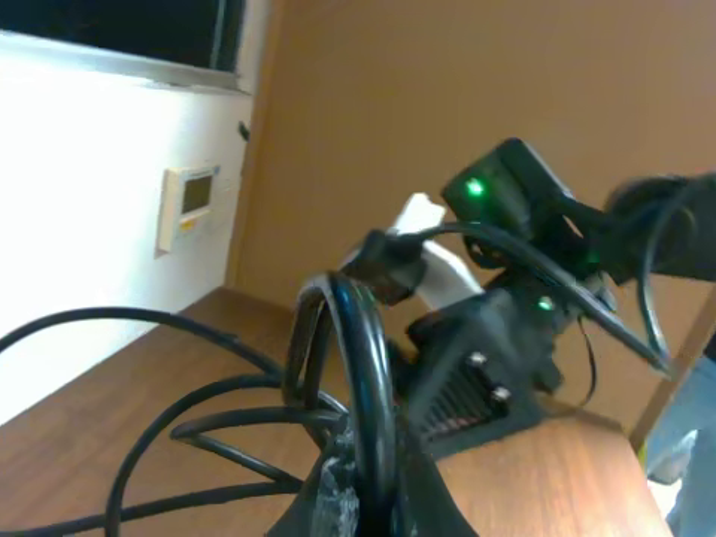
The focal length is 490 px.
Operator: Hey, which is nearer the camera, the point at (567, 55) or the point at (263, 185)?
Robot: the point at (567, 55)
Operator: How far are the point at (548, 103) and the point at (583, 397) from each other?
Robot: 51.8 centimetres
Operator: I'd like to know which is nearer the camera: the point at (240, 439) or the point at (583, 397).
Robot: the point at (240, 439)
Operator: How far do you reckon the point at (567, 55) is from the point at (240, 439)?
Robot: 72.1 centimetres
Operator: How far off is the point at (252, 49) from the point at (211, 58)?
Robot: 8.9 centimetres
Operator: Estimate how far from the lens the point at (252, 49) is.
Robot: 85.4 centimetres
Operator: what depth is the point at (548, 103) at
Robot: 74.8 centimetres
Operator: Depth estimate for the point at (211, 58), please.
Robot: 79.8 centimetres
